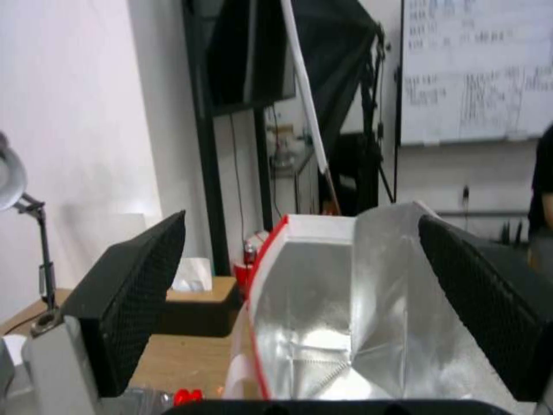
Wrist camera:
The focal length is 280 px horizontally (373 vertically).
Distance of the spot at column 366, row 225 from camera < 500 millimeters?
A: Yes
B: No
A: Yes
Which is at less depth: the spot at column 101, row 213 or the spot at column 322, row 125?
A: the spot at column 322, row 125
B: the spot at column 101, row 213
B: the spot at column 101, row 213
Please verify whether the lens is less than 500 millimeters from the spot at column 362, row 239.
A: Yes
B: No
A: Yes
